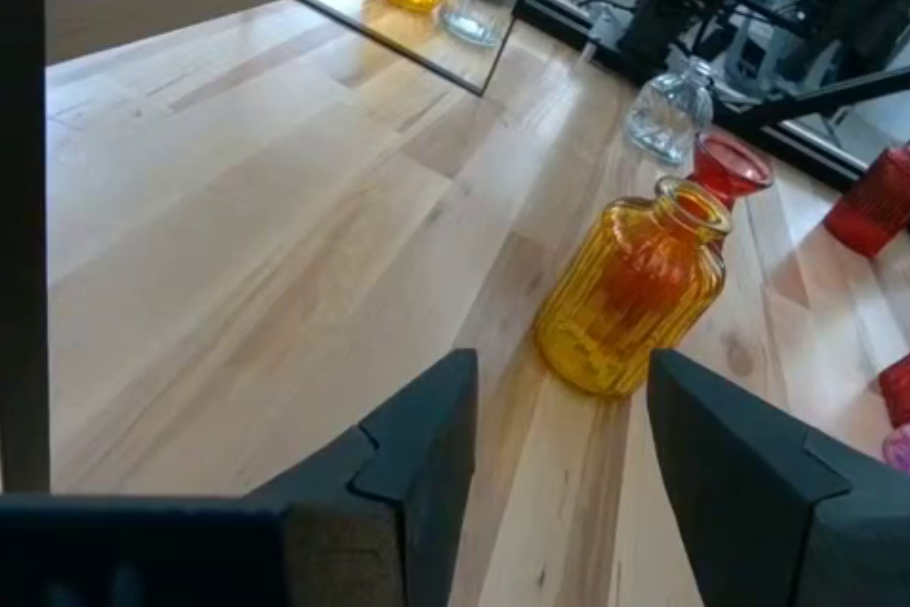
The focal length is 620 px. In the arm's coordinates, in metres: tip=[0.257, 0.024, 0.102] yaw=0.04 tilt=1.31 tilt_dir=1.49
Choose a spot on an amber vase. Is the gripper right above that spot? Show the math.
Amber vase: at (640, 284)
Where the gripper would land: below the picture
Error right in the picture ≈ 0.066 m
Error up in the picture ≈ 0.119 m
Picture right, in the arm's axes = (cos(yaw), sin(yaw)) = (cos(0.04), sin(0.04)) = (0.999, 0.040)
Picture up, in the arm's axes = (-sin(yaw), cos(yaw)) = (-0.040, 0.999)
Move = error right × picture right + error up × picture up = 0.066 × (0.999, 0.040) + 0.119 × (-0.040, 0.999) = (0.061, 0.122) m
Goal = tip + move = (0.257, 0.024) + (0.061, 0.122) = (0.318, 0.146) m
Length of the move = √(0.061² + 0.122²) = 0.136 m
Lined up (within 0.02 m)? 0.136 ≥ 0.02, so no
